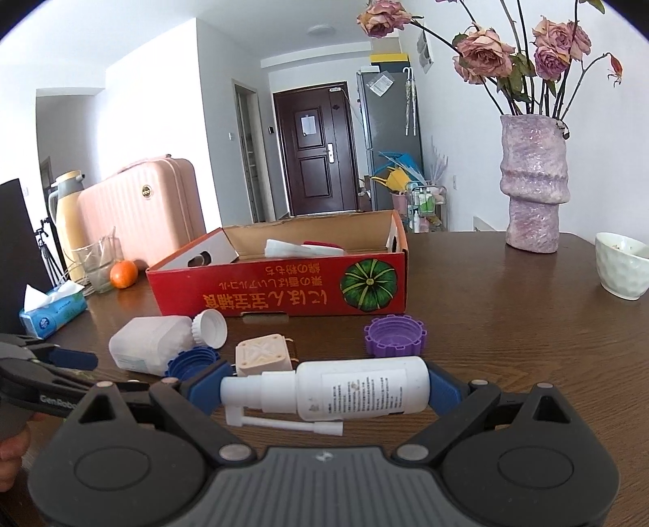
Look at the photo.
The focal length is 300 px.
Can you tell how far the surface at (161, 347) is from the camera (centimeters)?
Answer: Its depth is about 25.1 cm.
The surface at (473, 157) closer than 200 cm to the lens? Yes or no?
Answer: yes
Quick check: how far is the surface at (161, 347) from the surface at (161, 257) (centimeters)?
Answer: Roughly 39.1 cm.
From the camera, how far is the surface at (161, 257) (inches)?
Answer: 22.3 in from the camera.
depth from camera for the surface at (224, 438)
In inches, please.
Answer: 2.4 in, roughly.
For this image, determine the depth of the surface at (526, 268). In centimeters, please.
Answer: Roughly 38.4 cm from the viewpoint.
